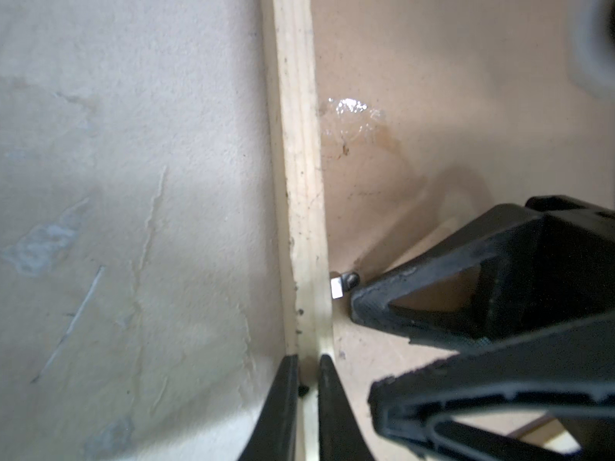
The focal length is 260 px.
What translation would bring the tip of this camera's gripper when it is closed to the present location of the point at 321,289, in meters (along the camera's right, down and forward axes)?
(0.006, -0.028, 0.000)

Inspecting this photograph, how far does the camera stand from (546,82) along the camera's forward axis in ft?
0.527

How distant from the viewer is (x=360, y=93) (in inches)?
4.59

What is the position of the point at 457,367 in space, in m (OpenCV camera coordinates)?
(0.038, 0.033, 0.067)

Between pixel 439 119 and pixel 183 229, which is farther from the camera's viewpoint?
pixel 439 119

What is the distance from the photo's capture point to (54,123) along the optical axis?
0.283 feet

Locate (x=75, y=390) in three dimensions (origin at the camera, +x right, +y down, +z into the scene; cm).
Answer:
(-8.1, 5.3, 9.2)

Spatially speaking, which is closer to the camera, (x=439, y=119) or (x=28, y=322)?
(x=28, y=322)

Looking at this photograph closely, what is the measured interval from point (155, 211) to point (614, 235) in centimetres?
15.4

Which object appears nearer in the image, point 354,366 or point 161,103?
point 161,103

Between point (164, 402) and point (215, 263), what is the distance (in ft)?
0.173

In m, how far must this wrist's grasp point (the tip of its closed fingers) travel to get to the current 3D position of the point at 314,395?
0.008

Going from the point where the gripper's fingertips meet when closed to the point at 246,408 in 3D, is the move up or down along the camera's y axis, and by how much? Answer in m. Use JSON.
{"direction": "down", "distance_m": 0.022}

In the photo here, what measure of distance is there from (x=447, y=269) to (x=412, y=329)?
0.098 ft

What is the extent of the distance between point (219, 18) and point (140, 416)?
14.7 centimetres

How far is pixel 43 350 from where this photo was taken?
0.089 meters

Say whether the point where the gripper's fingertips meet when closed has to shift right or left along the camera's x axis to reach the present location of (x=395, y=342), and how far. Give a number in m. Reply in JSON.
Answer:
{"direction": "right", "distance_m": 0.045}

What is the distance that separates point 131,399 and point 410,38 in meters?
0.191

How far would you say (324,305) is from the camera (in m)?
0.096

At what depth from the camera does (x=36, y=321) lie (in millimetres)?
88

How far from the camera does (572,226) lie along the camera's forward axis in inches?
3.52

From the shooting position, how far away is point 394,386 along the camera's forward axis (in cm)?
7.1

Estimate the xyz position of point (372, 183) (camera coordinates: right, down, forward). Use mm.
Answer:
(29, -20, 116)

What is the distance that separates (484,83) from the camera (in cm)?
14.3

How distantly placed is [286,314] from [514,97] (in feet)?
0.576
